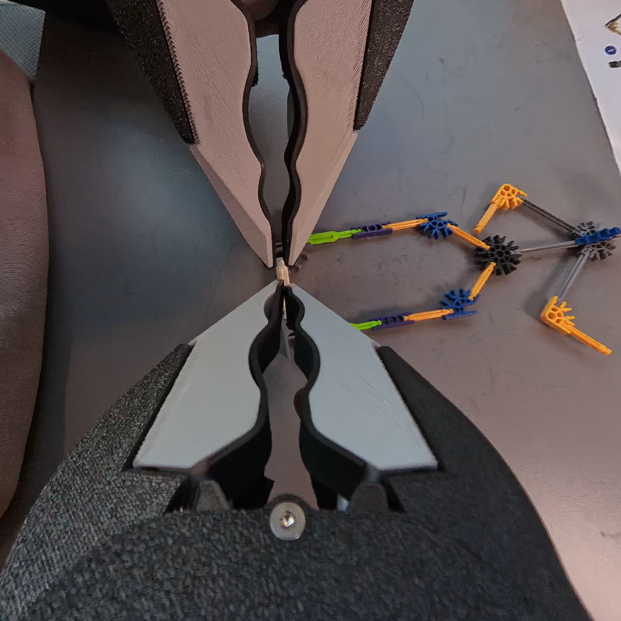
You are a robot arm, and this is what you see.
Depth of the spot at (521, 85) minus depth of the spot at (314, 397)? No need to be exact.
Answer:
The spot at (521, 85) sits 5 inches further back.
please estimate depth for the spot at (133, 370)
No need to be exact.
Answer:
6 inches.
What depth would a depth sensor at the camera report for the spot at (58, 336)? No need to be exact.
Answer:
I'd estimate 6 inches.
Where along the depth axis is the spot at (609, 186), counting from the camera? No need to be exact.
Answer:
Estimated at 8 inches.
